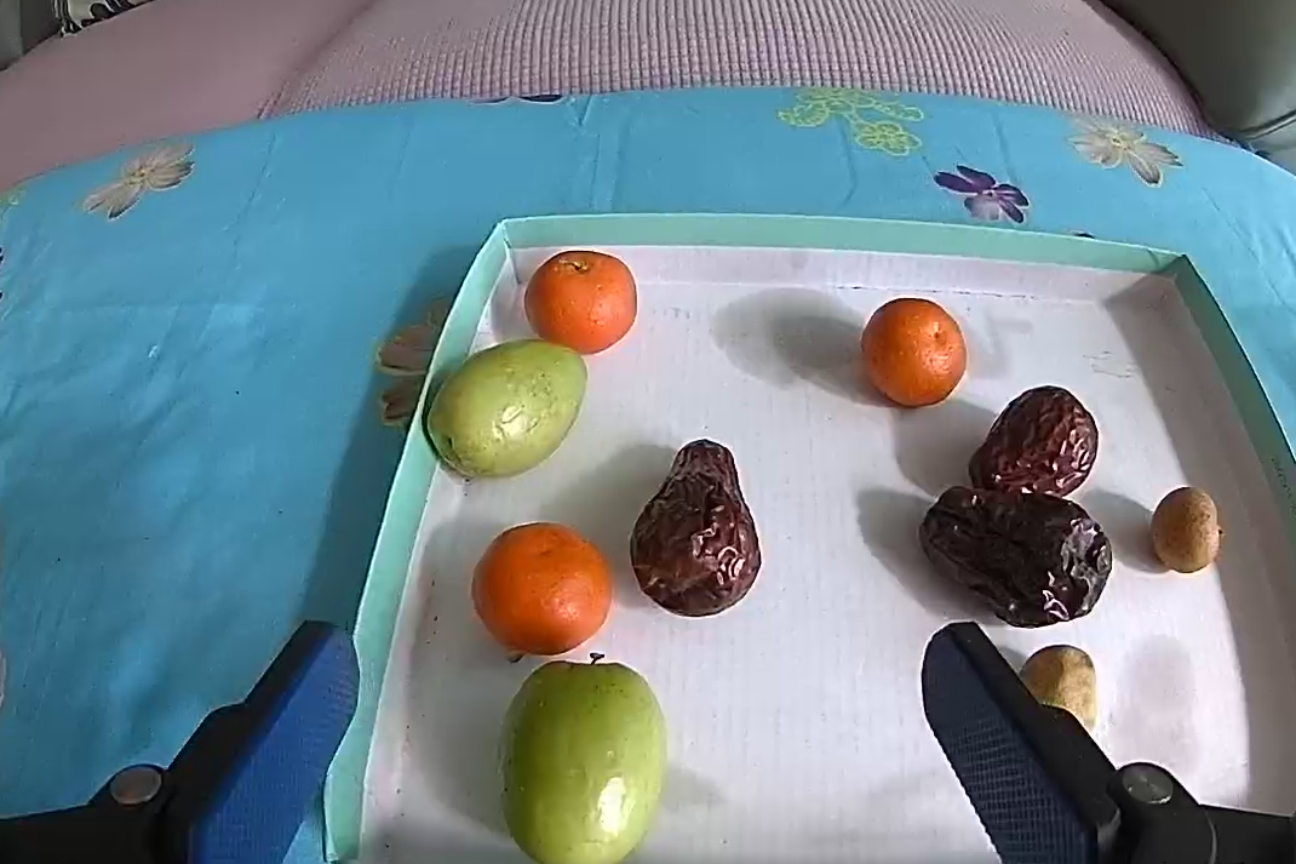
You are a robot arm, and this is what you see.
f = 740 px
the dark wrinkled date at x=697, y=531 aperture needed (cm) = 3.2
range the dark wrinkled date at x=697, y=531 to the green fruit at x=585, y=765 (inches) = 2.5
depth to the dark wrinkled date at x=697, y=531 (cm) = 18.0
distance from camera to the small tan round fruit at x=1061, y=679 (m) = 0.157
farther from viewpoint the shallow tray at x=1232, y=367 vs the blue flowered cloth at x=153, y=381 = blue flowered cloth
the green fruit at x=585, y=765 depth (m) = 0.142
